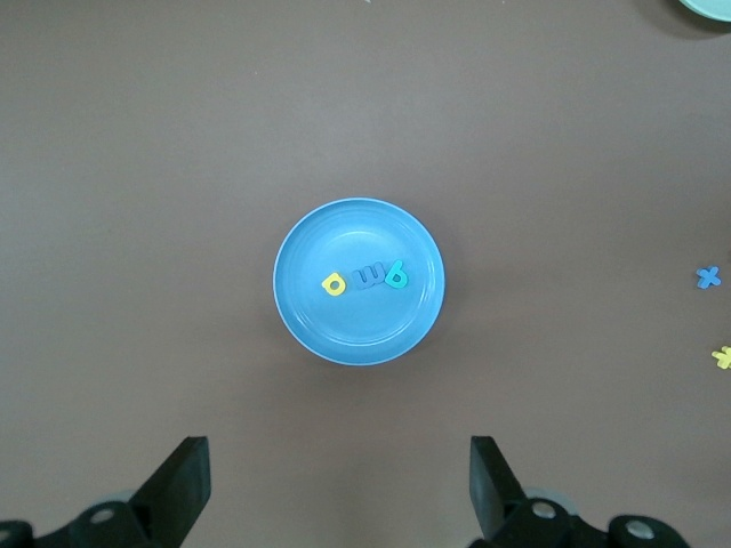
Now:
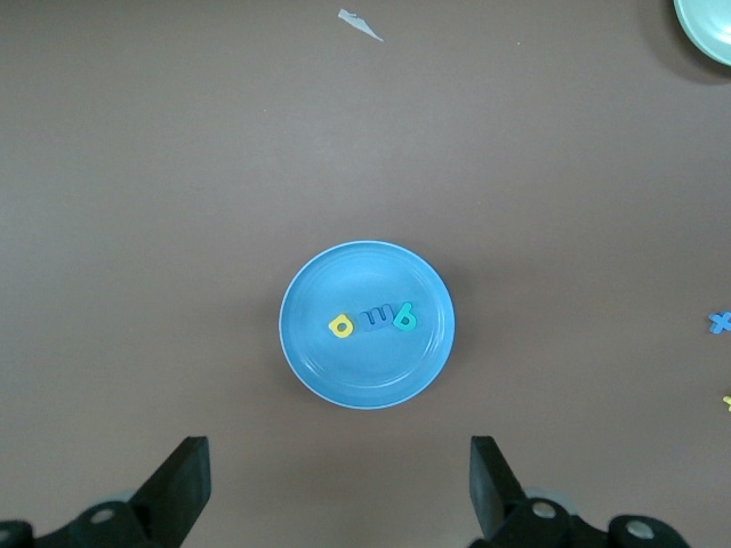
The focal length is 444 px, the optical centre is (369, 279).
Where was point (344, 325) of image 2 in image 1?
[337, 284]
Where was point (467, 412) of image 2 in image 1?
[459, 369]
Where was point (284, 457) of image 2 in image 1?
[281, 415]
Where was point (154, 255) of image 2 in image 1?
[152, 217]
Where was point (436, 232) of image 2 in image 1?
[426, 190]
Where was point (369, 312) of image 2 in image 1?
[361, 270]
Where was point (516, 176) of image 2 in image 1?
[503, 134]
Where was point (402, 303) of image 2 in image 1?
[393, 261]
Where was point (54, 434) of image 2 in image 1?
[58, 394]
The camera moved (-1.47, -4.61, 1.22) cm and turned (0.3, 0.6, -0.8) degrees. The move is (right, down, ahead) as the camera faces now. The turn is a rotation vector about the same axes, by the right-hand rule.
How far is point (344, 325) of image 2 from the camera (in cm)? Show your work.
In image 1: (337, 284)
Lens distortion: small
Without the rotation = (337, 284) rotated by (-0.3, -0.6, 0.8) degrees = (332, 286)
Parallax in y = 286 - 325 = -39 px
Pixels from centre = 286 - 279 = 7 px
Depth = (focal length × move down - pixels from centre × move ahead) / parallax = (444 × (-4.61) - 7 × 1.22) / (-39) = (-2046.84 - 8.54) / (-39) = -2055.38 / (-39) = 52.7 cm
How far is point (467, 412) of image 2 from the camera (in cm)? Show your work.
In image 1: (459, 369)
Lens distortion: small
Without the rotation = (459, 369) rotated by (-0.3, -0.6, 0.8) degrees = (453, 372)
Parallax in y = 372 - 412 = -40 px
Pixels from centre = 372 - 279 = 93 px
Depth = (focal length × move down - pixels from centre × move ahead) / parallax = (444 × (-4.61) - 93 × 1.22) / (-40) = (-2046.84 - 113.46) / (-40) = -2160.3 / (-40) = 54.0 cm
